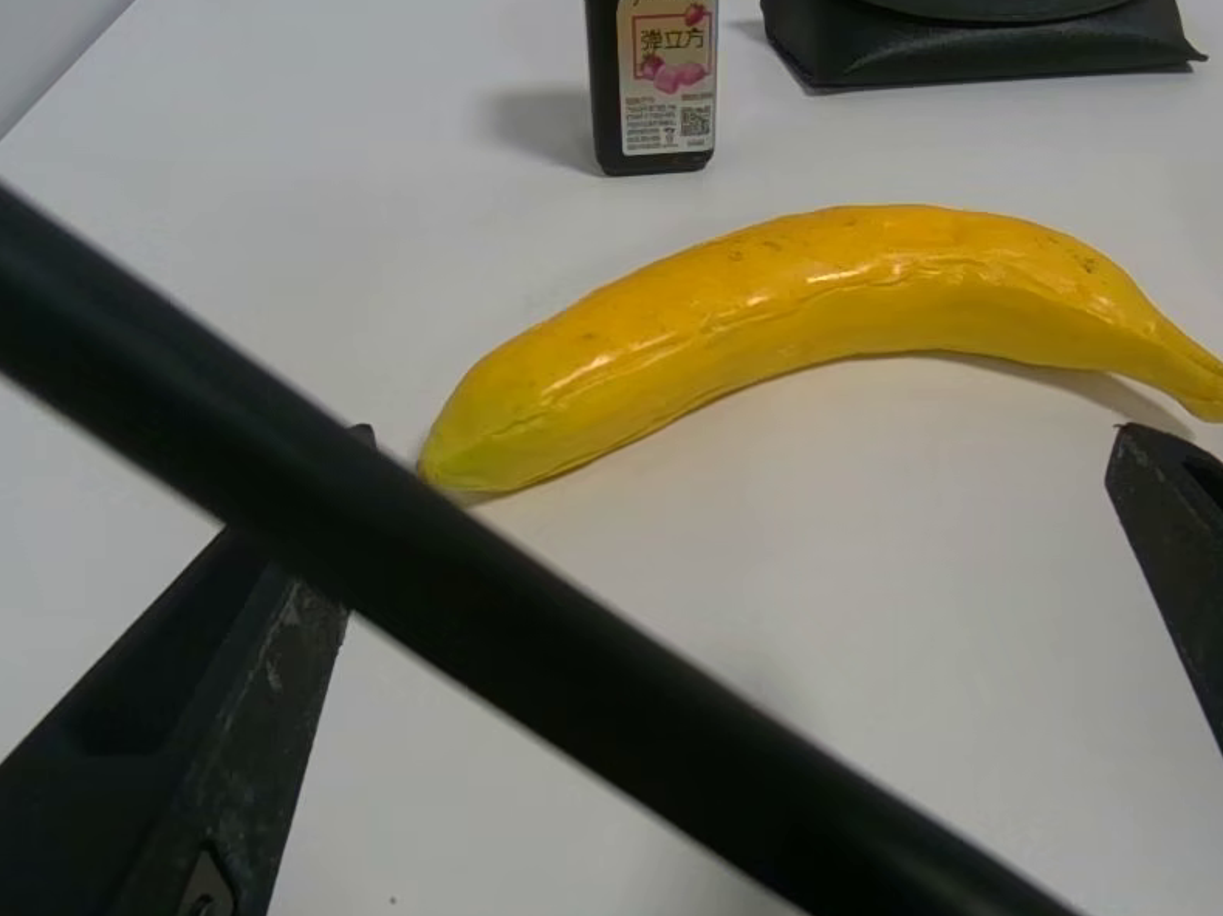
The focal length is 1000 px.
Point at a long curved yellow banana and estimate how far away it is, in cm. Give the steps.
Location: (861, 280)
Edges: (471, 369), (1148, 302)
Apparent span = sqrt((1148 - 471)**2 + (369 - 302)**2) = 680 px
Physical span ~ 17.0 cm
Distance = focal length * physical span / apparent span = 1000 * 17.0 / 680 = 25.0 cm
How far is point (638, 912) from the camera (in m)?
0.171
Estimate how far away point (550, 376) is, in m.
0.227
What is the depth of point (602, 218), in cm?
33.1
